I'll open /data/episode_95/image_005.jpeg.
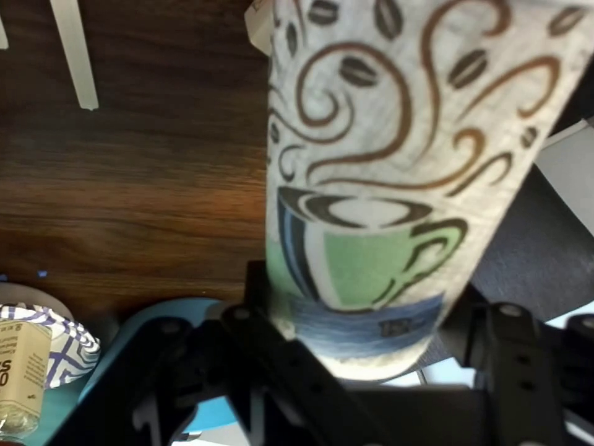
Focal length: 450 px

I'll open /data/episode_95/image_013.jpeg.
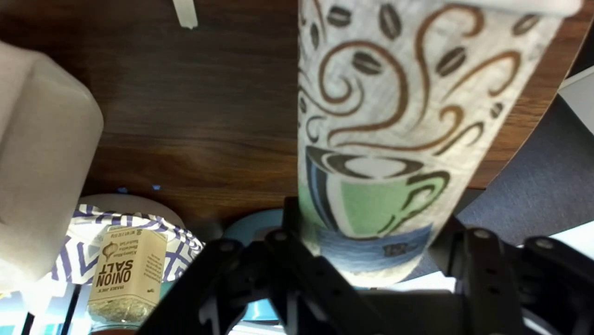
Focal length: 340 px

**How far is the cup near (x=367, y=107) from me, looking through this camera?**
3.1 inches.

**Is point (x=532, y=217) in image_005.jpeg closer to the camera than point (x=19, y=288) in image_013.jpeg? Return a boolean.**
False

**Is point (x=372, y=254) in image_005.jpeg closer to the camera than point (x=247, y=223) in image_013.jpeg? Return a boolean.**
True

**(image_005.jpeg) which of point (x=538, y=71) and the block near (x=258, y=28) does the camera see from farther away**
The block near (x=258, y=28).

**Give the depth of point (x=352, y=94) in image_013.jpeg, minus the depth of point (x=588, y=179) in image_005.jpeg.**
-48.4 inches.

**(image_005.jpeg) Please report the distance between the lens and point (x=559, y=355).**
4.7 inches.

